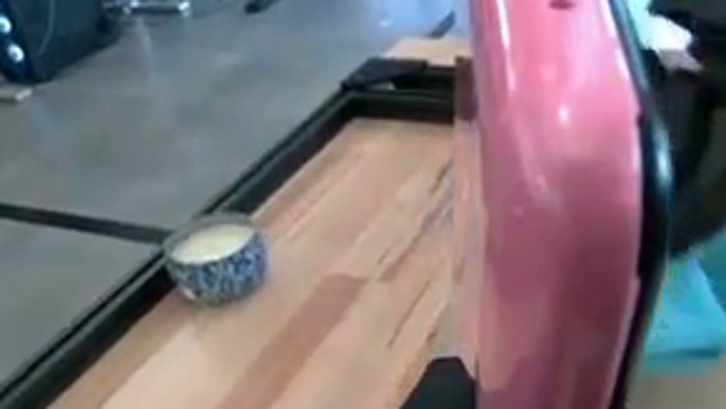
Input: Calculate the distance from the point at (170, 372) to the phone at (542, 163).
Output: Approx. 45 centimeters
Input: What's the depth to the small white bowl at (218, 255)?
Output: Approx. 51 centimeters
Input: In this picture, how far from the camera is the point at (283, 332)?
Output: Approx. 49 centimeters
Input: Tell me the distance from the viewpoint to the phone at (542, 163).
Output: Approx. 5 centimeters
